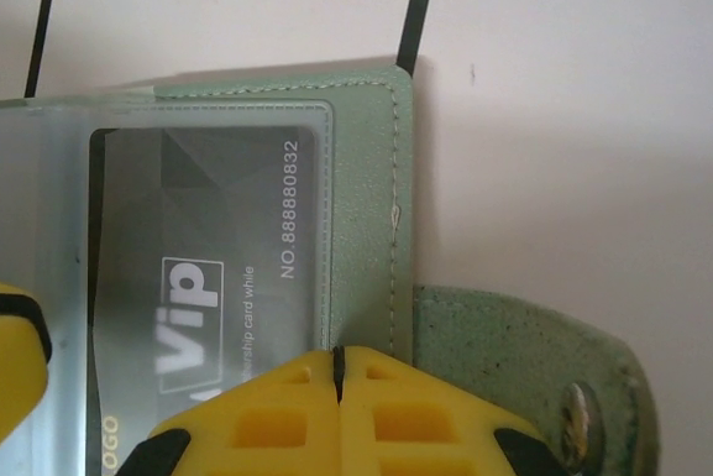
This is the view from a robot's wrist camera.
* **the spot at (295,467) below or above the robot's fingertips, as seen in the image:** Below.
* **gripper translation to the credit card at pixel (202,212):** Left 29 mm; up 24 mm; forward 22 mm.
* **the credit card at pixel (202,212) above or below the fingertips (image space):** Above.
